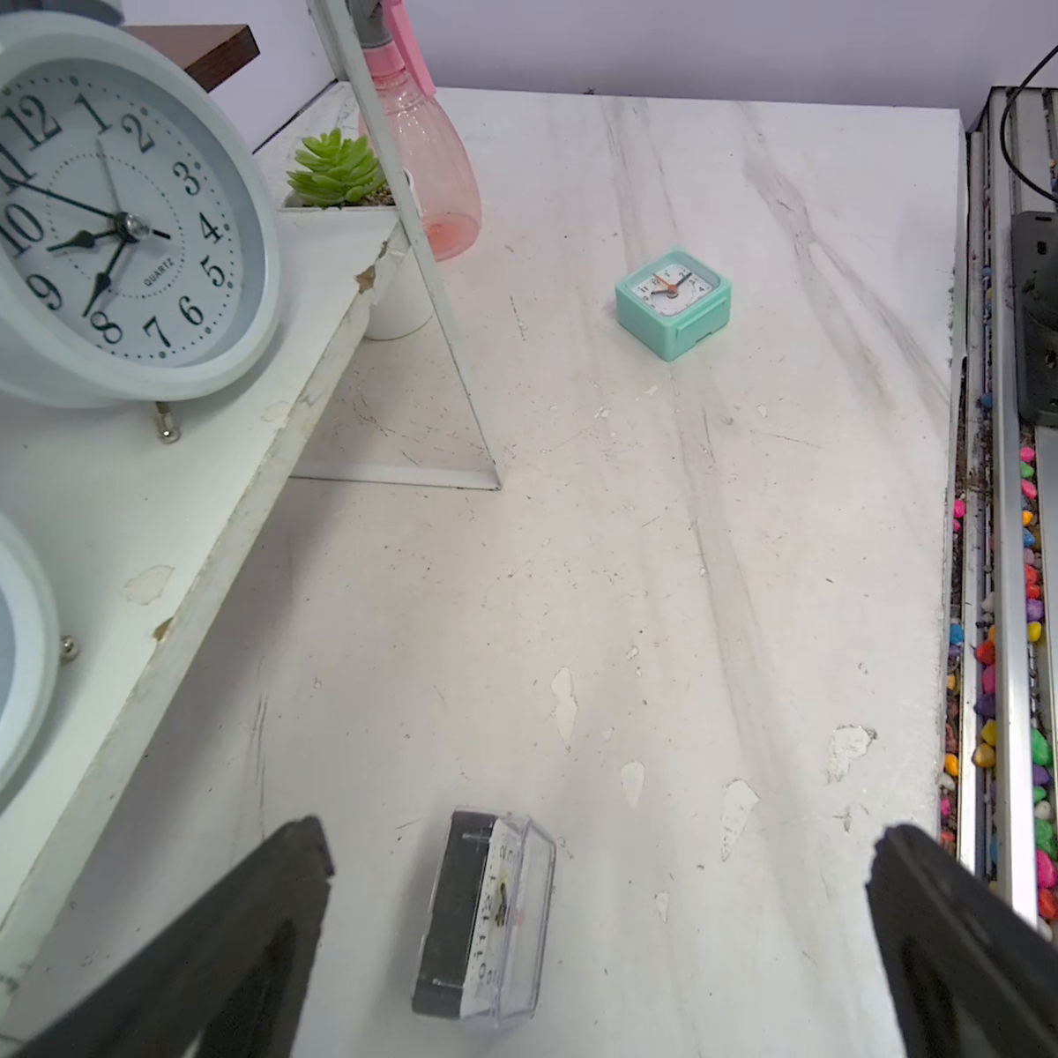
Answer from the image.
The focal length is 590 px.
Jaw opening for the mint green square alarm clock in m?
~0.071 m
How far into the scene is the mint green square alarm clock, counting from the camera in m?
~0.412 m
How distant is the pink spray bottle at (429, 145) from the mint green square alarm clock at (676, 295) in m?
~0.231 m
